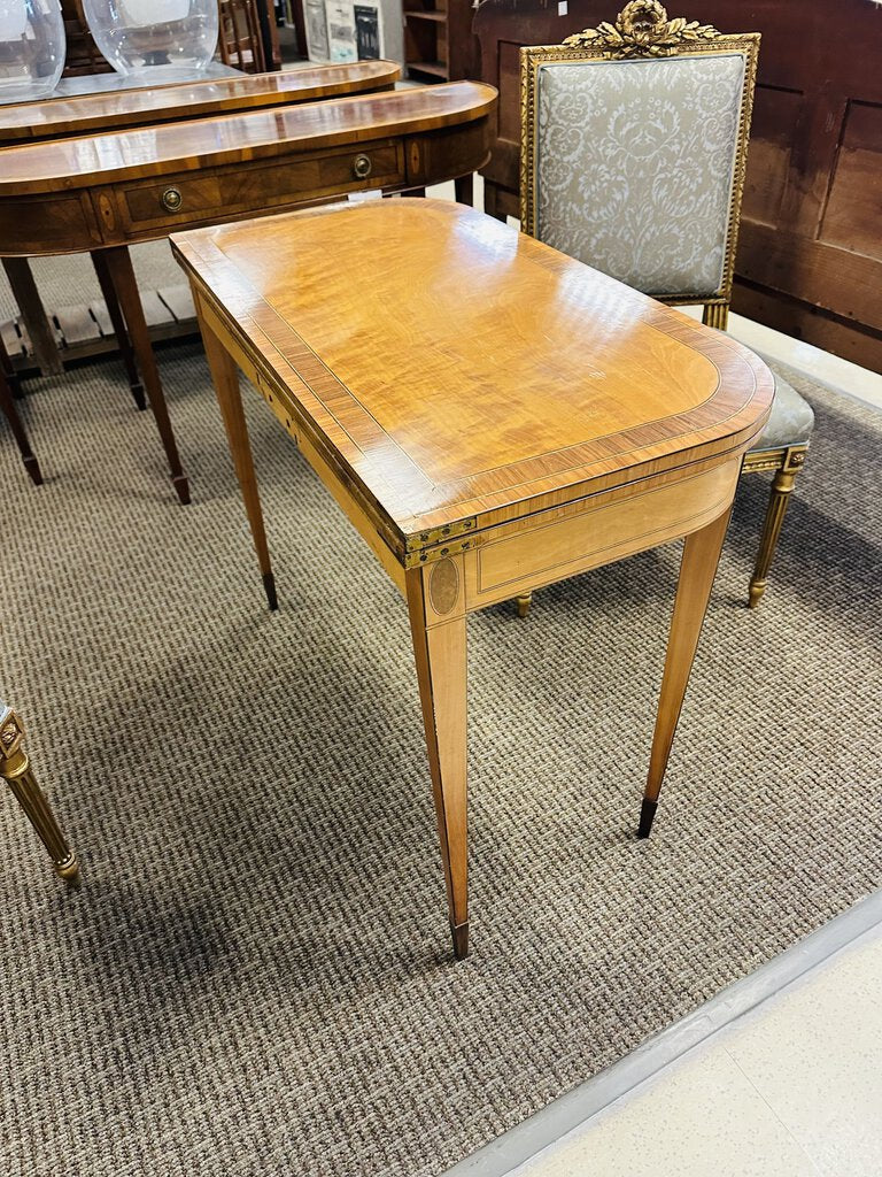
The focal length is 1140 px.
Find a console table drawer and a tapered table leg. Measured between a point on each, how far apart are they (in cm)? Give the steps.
Console table drawer: at (261, 185), depth ≈ 234.1 cm
Tapered table leg: at (445, 741), depth ≈ 150.1 cm
Difference across the image ≈ 109.2 cm
Depth difference = 234.1 - 150.1 = 84.0 cm
Straight-line distance = sqrt(difference across the image^2 + depth difference^2) = sqrt(109.2^2 + 84.0^2) = 137.8 cm
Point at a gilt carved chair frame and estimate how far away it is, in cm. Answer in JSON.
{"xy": [668, 43], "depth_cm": 212.1}
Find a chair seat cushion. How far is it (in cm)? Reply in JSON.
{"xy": [787, 418], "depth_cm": 203.6}
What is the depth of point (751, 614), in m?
2.292
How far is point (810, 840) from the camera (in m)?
1.866
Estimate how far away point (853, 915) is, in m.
1.770
